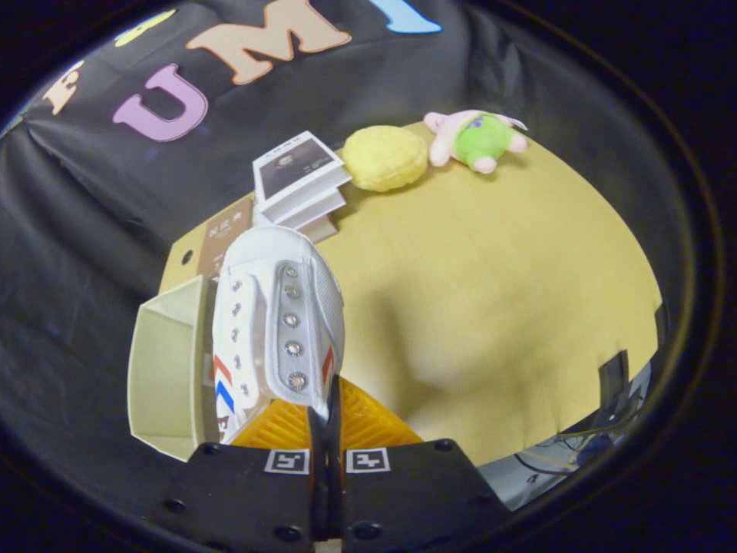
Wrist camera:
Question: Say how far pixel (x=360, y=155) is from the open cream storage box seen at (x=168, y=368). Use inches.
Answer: 21.7 in

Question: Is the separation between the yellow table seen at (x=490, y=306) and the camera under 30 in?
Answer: yes

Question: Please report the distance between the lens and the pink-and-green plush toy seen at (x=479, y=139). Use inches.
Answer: 13.6 in

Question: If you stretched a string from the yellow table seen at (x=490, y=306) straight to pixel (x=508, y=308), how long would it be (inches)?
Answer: 1.0 in

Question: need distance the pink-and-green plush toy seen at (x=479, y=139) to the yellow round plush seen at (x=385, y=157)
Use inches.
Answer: 7.0 in

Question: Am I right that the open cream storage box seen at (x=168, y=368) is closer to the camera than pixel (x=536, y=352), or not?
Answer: no

